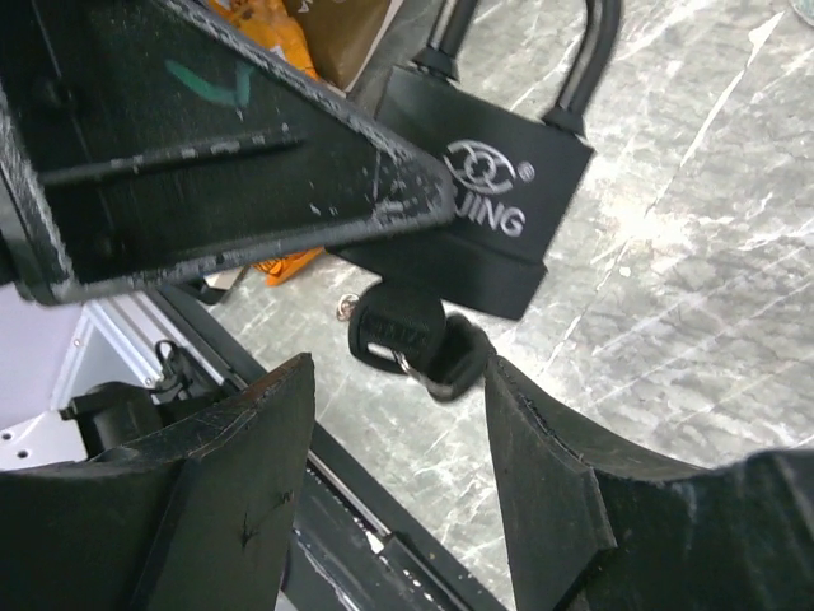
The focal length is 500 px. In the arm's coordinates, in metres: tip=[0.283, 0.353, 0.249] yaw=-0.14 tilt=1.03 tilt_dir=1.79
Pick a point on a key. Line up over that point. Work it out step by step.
Key: pixel (397, 321)
Spot straight below the gripper: (398, 365)
Gap right in the image ≈ 0.007 m
Gap up in the image ≈ 0.013 m
Image right, in the arm's axes = (cos(yaw), sin(yaw)) = (cos(-0.14), sin(-0.14)) = (0.990, -0.140)
Image up, in the arm's axes = (-sin(yaw), cos(yaw)) = (0.140, 0.990)
Move = gap right · image right + gap up · image up = 0.007 · (0.990, -0.140) + 0.013 · (0.140, 0.990) = (0.009, 0.012) m
New position = tip + move = (0.283, 0.353) + (0.009, 0.012) = (0.292, 0.365) m
Length of the move = √(0.009² + 0.012²) = 0.015 m
Lined up to begin with (within 0.02 m)? 0.015 < 0.02, so yes
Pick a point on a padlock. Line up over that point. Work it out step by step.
Padlock: pixel (515, 166)
Spot straight below the gripper: (398, 365)
Gap right in the image ≈ 0.044 m
Gap up in the image ≈ 0.048 m
Image right, in the arm's axes = (cos(yaw), sin(yaw)) = (cos(-0.14), sin(-0.14)) = (0.990, -0.140)
Image up, in the arm's axes = (-sin(yaw), cos(yaw)) = (0.140, 0.990)
Move = gap right · image right + gap up · image up = 0.044 · (0.990, -0.140) + 0.048 · (0.140, 0.990) = (0.050, 0.041) m
New position = tip + move = (0.283, 0.353) + (0.050, 0.041) = (0.333, 0.394) m
Length of the move = √(0.050² + 0.041²) = 0.065 m
Lined up to begin with (within 0.02 m)? 0.065 ≥ 0.02, so no
